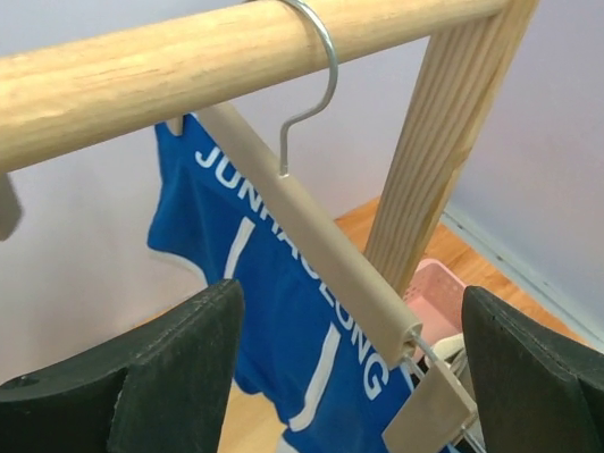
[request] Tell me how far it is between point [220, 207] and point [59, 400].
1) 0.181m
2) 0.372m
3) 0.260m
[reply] 3) 0.260m
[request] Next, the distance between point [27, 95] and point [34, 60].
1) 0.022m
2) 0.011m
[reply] 2) 0.011m
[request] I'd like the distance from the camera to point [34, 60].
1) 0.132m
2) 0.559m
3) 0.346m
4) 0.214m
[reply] 1) 0.132m
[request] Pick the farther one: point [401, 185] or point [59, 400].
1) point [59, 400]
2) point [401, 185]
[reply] 2) point [401, 185]
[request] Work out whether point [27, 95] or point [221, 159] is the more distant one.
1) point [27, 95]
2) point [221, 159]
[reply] 2) point [221, 159]
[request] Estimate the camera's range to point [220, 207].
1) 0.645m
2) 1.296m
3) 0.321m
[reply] 3) 0.321m
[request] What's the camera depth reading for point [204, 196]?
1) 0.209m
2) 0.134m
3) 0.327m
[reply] 3) 0.327m
